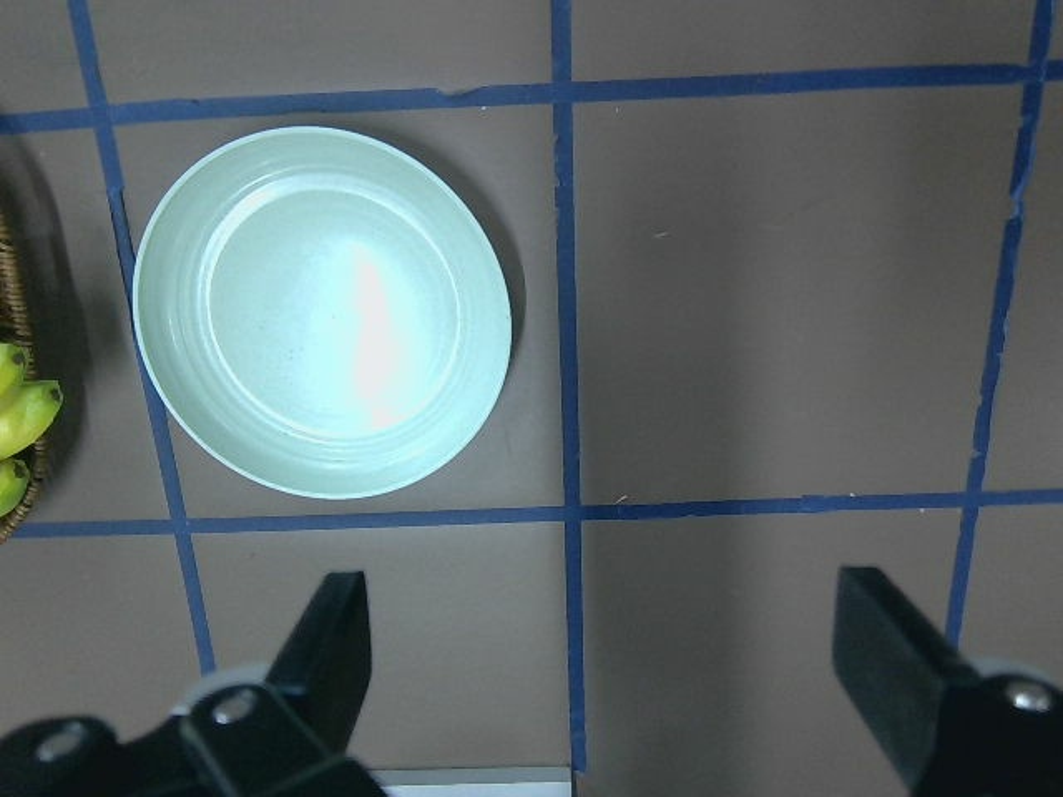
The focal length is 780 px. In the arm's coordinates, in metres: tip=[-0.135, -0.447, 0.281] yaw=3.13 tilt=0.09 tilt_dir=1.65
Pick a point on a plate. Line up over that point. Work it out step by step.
Plate: at (323, 322)
Going straight down, the gripper lands at: (572, 317)
Gap right in the picture ≈ -0.138 m
Gap up in the picture ≈ 0.000 m
Picture right, in the arm's axes = (cos(yaw), sin(yaw)) = (cos(3.13), sin(3.13)) = (-1.000, 0.012)
Picture up, in the arm's axes = (-sin(yaw), cos(yaw)) = (-0.012, -1.000)
Move = gap right × picture right + gap up × picture up = -0.138 × (-1.000, 0.012) + 0.000 × (-0.012, -1.000) = (0.138, -0.002) m
Goal = tip + move = (-0.135, -0.447) + (0.138, -0.002) = (0.003, -0.449) m
Length of the move = √(0.138² + (-0.002)²) = 0.138 m
Lined up to begin with (within 0.02 m)? 0.138 ≥ 0.02, so no
